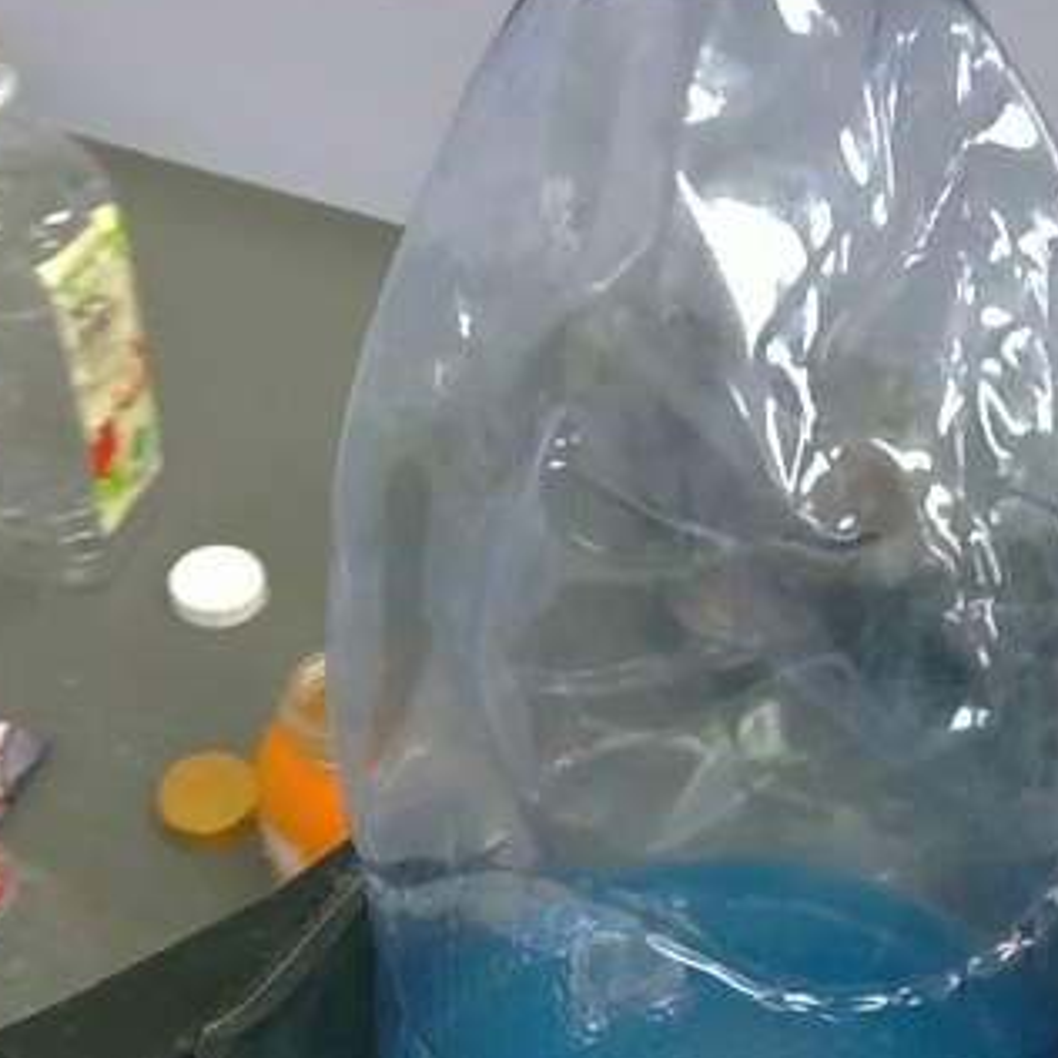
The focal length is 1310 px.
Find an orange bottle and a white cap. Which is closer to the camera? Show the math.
Orange bottle: at (303, 795), depth ≈ 44.4 cm
White cap: at (219, 584), depth ≈ 59.0 cm
Compare the depths: 44.4 < 59.0
Closer to the camera: orange bottle
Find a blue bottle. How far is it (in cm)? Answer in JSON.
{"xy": [724, 637], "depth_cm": 8.4}
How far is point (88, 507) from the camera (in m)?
0.557
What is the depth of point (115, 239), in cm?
50.9
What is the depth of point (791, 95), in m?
0.083
